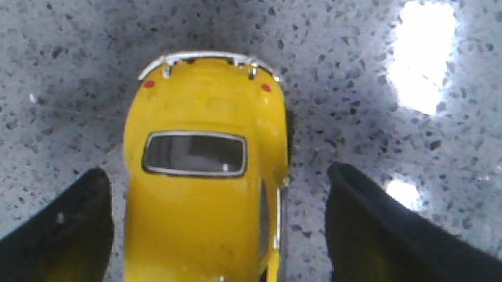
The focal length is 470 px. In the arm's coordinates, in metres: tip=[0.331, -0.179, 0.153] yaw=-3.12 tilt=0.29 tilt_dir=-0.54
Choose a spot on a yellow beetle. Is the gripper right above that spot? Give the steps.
Yellow beetle: at (207, 127)
Where the gripper would land: (213, 224)
Offset right in the picture ≈ -0.002 m
Offset up in the picture ≈ 0.024 m
Picture right, in the arm's axes = (cos(yaw), sin(yaw)) = (cos(-3.12), sin(-3.12)) = (-1.000, -0.022)
Picture up, in the arm's axes = (-sin(yaw), cos(yaw)) = (0.022, -1.000)
Move = offset right × picture right + offset up × picture up = -0.002 × (-1.000, -0.022) + 0.024 × (0.022, -1.000) = (0.003, -0.024) m
Target = tip + move = (0.331, -0.179) + (0.003, -0.024) = (0.334, -0.203) m
Length of the move = √(0.003² + (-0.024)²) = 0.024 m
Lined up (within 0.02 m)? 0.024 ≥ 0.02, so no
